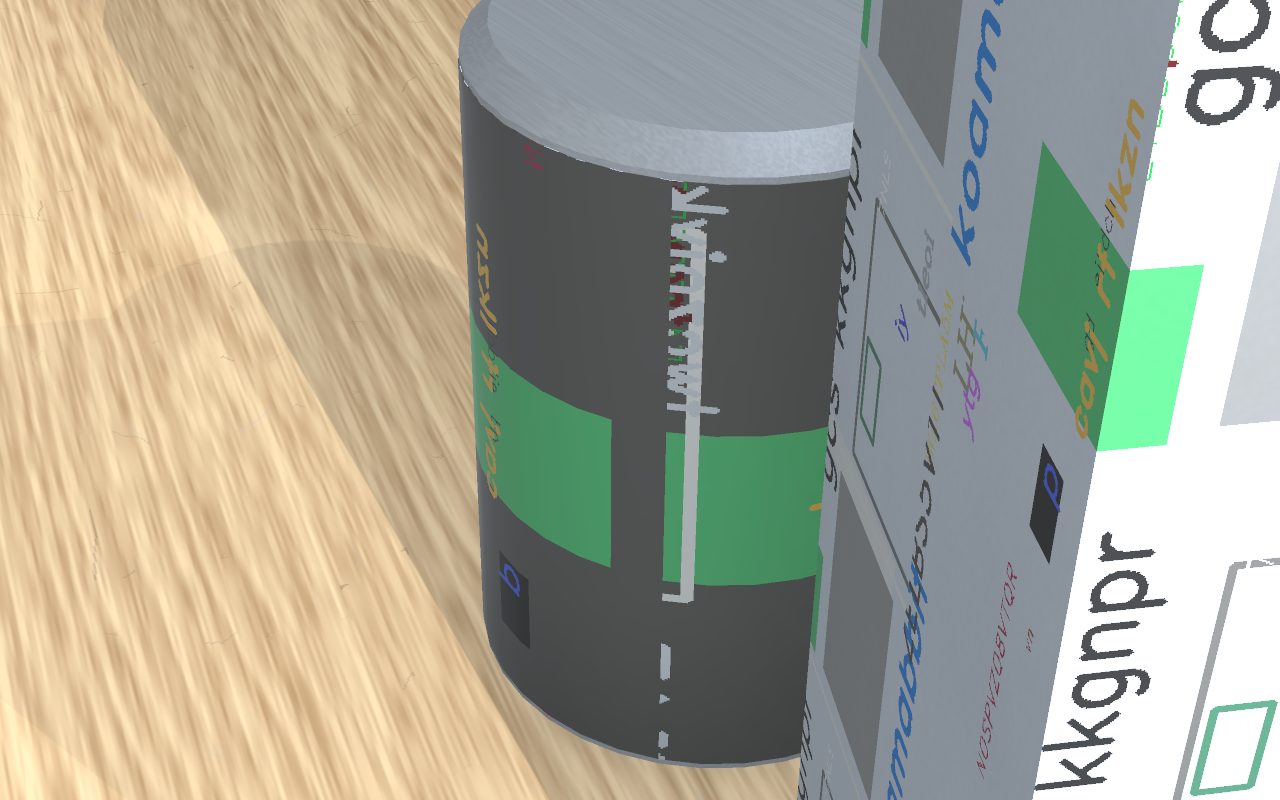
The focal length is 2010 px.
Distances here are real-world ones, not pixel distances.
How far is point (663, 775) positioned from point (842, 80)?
0.113 m

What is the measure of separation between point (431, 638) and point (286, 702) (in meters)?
0.026

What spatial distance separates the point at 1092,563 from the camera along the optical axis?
15.0 cm

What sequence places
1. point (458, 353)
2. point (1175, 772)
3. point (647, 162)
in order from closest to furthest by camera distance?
point (1175, 772)
point (647, 162)
point (458, 353)

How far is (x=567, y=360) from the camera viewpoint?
267mm

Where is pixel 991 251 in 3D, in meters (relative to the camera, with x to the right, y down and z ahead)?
(0.029, -0.012, 0.163)

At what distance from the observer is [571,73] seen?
255 mm

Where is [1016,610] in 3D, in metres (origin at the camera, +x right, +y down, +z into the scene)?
(0.031, 0.017, 0.165)

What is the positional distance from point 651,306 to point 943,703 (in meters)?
0.082

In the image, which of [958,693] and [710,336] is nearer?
[958,693]

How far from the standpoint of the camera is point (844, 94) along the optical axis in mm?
252

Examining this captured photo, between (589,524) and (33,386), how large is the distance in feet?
0.504

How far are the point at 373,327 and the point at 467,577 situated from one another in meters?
0.080

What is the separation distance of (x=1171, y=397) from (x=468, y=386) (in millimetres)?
256

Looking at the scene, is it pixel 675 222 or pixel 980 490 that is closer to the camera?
pixel 980 490

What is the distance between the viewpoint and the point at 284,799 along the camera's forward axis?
0.990ft

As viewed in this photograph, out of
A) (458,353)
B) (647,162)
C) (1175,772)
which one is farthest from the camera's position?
(458,353)

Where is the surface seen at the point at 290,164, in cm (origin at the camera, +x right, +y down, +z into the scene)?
(-8.0, -5.4, 45.7)

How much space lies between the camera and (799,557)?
0.280m

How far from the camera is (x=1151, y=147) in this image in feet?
0.425

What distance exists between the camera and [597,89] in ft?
0.826

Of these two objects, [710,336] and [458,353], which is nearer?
[710,336]

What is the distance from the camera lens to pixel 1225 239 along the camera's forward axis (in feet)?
0.442
